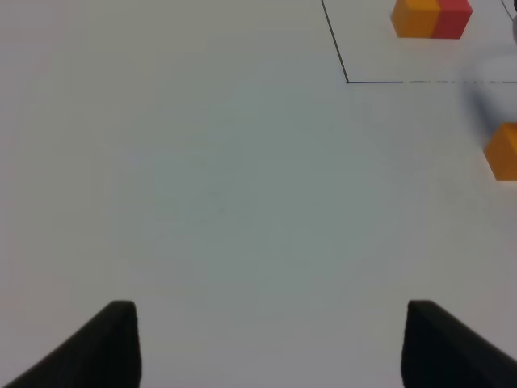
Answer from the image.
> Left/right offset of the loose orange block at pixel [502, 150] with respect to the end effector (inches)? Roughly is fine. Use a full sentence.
With respect to the gripper tips, the lateral displacement of the loose orange block at pixel [502, 150] is 7 inches right.
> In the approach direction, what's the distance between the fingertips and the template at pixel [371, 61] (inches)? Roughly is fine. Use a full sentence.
Counting only the direction the gripper points, the template at pixel [371, 61] is ahead of the jaw tips by 15 inches.
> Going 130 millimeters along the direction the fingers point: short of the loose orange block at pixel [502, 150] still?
yes
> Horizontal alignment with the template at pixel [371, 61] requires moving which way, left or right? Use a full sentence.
Relative to my fingers, the template at pixel [371, 61] is on my right.
